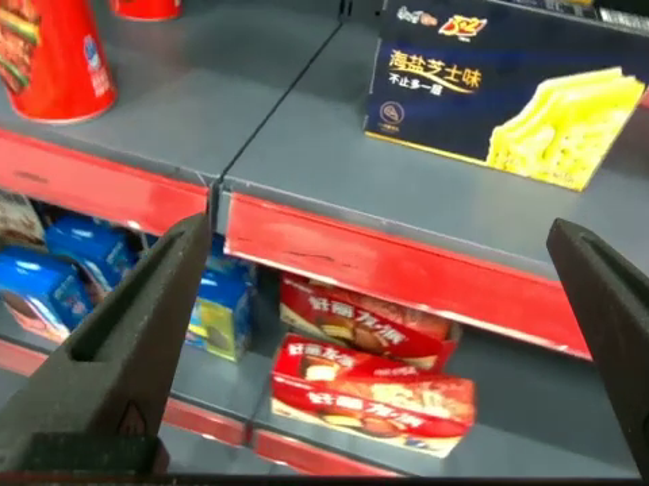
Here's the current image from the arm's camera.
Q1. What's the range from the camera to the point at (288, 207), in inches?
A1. 11.0

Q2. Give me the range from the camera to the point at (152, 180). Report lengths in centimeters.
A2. 28.9

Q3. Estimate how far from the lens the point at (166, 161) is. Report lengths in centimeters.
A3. 29.1

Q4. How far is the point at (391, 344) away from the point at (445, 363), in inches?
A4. 4.3

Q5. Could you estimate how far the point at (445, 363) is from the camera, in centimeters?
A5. 66.9

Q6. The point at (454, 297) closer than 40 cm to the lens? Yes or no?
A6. yes

